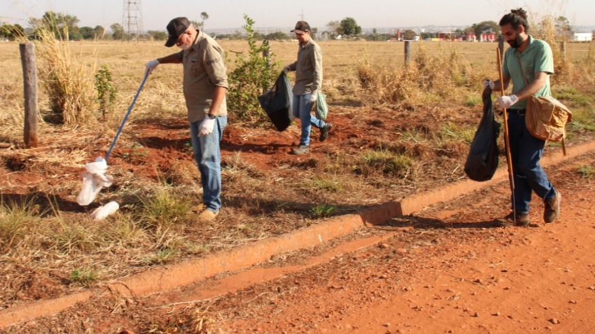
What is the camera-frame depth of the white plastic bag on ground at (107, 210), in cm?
535.9
